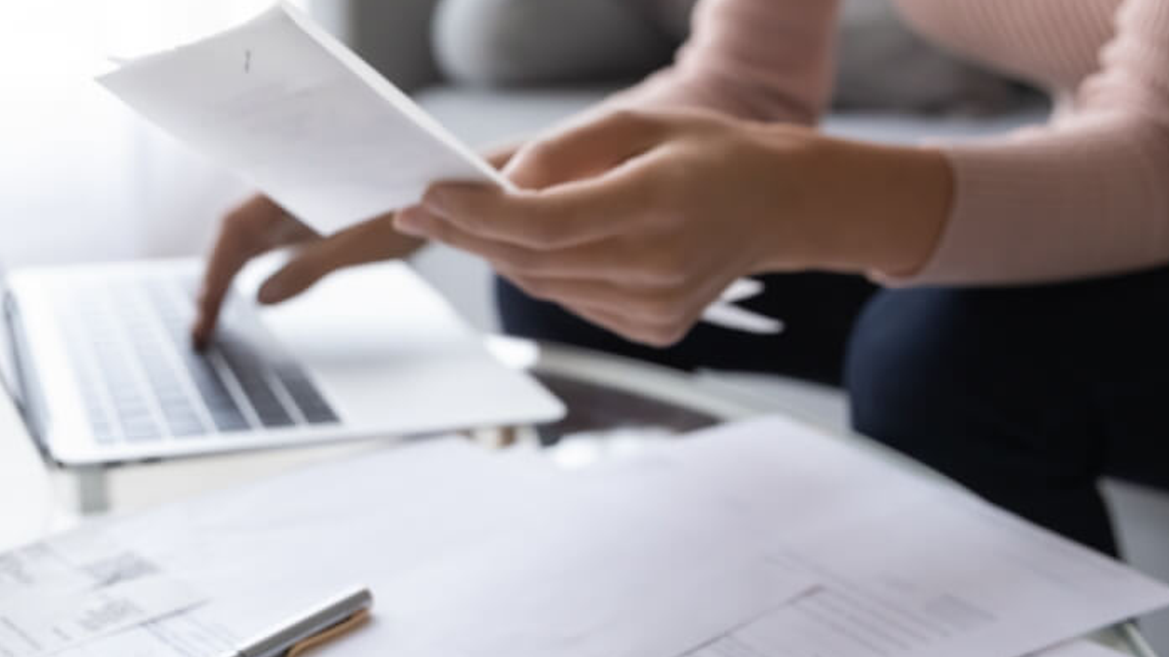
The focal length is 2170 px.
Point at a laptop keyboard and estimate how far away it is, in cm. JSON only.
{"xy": [170, 372], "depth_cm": 96.0}
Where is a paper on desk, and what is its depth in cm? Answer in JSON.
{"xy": [480, 569], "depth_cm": 80.1}
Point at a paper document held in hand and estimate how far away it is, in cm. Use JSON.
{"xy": [297, 118], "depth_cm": 76.5}
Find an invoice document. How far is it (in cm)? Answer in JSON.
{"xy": [862, 600], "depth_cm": 78.4}
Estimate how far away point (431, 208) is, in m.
0.81
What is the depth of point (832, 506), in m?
0.86
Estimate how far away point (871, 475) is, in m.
0.89
